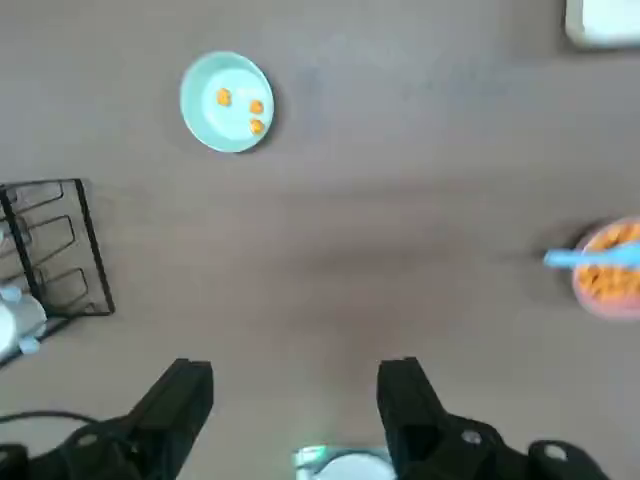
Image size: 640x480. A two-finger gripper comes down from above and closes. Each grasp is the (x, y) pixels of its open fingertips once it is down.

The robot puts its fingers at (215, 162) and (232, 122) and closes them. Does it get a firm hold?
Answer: Yes

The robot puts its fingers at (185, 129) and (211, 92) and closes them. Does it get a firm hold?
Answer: No

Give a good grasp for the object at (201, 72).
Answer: [[233, 79], [234, 47]]

